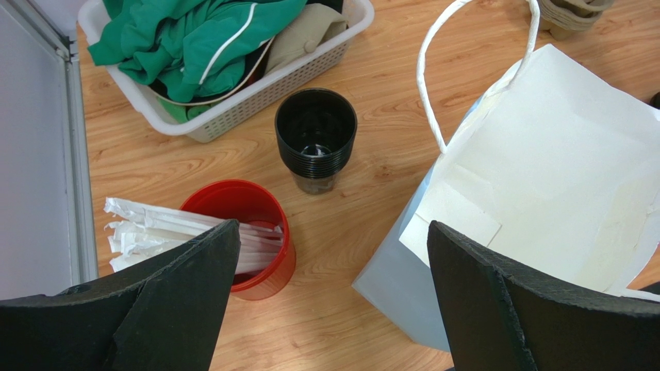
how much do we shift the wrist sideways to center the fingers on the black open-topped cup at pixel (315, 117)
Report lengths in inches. Maybe 1.0 in to the left.
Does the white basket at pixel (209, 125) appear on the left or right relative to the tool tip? From what I can see, left.
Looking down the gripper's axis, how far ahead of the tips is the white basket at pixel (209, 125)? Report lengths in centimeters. About 26.5 cm along the axis.
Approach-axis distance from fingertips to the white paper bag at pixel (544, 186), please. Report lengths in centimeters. About 15.4 cm, forward only.
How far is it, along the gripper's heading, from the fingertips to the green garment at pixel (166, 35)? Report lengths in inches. Approximately 12.1 in.
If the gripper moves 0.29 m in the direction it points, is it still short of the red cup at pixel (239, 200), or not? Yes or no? No.
